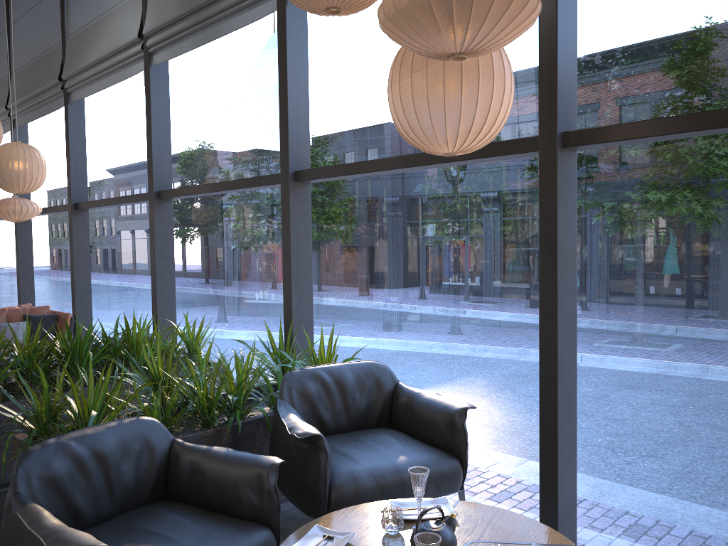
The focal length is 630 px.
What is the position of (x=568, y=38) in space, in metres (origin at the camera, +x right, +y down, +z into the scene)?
(0.99, -1.14, 3.06)

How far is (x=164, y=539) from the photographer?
7.99ft

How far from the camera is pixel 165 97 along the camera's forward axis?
19.7 ft

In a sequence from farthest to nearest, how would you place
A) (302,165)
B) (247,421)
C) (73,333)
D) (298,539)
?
(73,333), (302,165), (247,421), (298,539)

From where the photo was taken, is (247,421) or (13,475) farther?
(247,421)

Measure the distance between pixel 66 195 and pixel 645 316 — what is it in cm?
5970

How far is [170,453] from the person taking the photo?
292 cm

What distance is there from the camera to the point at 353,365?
12.1ft

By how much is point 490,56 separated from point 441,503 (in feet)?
5.75

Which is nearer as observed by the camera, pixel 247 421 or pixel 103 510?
pixel 103 510

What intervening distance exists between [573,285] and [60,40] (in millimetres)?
6906

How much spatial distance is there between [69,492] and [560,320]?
2296mm

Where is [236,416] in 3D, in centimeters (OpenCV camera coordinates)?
(-68, 76, 336)

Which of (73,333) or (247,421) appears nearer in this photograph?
(247,421)

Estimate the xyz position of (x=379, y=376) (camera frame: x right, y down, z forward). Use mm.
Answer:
(90, 610, 3715)

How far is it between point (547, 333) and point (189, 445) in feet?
5.87

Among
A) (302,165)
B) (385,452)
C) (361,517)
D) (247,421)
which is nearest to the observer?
(361,517)

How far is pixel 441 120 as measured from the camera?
2185 millimetres

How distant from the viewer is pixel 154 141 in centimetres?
594

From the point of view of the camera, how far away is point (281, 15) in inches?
175

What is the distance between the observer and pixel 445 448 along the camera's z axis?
3.29 metres

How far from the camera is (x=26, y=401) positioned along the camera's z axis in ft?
13.3

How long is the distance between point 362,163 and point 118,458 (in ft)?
7.36
